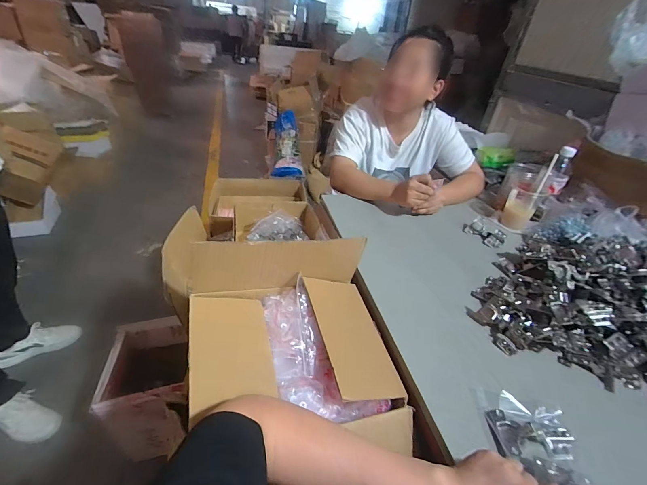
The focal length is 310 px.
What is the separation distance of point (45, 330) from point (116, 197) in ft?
3.104

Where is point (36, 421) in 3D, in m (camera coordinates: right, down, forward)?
(-0.938, 0.586, 1.020)

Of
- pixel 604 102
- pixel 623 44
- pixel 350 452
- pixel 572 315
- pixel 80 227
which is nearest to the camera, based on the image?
pixel 350 452

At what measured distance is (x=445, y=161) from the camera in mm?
1040

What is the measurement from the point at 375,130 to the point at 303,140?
1.568 m

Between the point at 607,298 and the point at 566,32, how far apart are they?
1.156m

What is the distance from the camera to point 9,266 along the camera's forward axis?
105.6 cm

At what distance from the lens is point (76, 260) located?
1908mm

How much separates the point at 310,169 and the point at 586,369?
7.535ft

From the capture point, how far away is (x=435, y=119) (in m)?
1.013

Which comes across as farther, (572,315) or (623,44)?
(623,44)

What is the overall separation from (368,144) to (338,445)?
0.899 m

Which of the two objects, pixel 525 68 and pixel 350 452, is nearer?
pixel 350 452

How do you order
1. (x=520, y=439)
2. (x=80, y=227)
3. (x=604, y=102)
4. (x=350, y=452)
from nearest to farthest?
(x=350, y=452) < (x=520, y=439) < (x=604, y=102) < (x=80, y=227)

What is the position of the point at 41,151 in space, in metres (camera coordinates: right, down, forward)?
(-1.666, -0.536, 1.840)

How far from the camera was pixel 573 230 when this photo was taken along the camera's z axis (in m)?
0.788

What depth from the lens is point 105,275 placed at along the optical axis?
6.353 feet

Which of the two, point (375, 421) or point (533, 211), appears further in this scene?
point (533, 211)

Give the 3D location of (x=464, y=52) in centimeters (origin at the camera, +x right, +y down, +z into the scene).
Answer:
(107.2, -144.5, 237.4)

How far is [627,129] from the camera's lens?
2.607ft

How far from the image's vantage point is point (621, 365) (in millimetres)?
516

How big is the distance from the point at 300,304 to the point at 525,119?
1.337 meters

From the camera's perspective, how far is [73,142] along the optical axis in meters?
2.187
